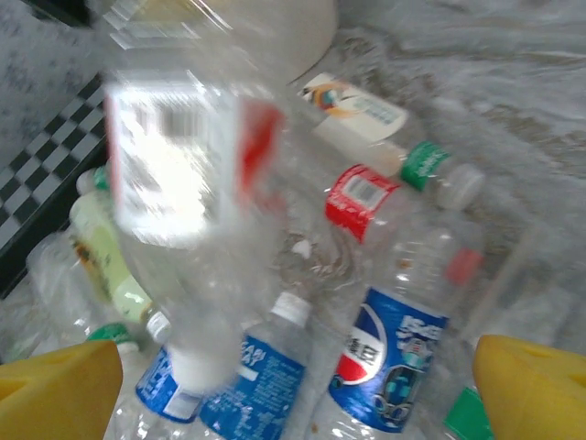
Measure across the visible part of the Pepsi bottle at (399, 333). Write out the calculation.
True span ≈ 5.1 cm
Edge pixels: (357, 317), (436, 348)
Span in the image = √((436 - 357)² + (348 - 317)²) = 85 px
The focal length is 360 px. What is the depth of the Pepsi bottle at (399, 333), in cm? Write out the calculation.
Depth = focal length · true span / span in the image = 360 · 5.1 / 85 = 21.6 cm
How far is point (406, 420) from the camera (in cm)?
22.3
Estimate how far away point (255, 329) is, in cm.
28.4
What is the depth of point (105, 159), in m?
0.514
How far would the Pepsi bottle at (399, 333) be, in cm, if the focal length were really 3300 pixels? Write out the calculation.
Depth = focal length · true span / span in the image = 3300 · 5.1 / 85 = 198.0 cm
